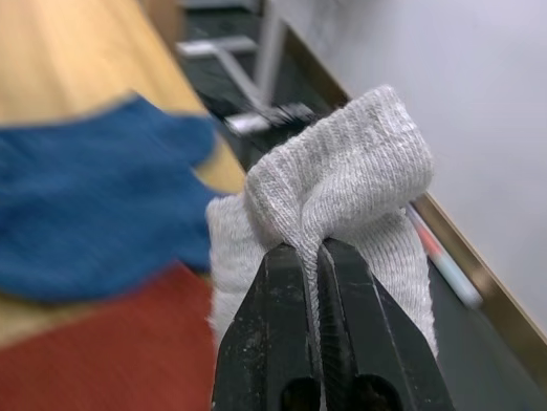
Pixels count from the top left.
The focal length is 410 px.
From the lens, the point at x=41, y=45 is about 0.345m away.
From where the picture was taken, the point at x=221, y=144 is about 0.310m away.
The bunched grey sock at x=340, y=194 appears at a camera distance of 0.098m.
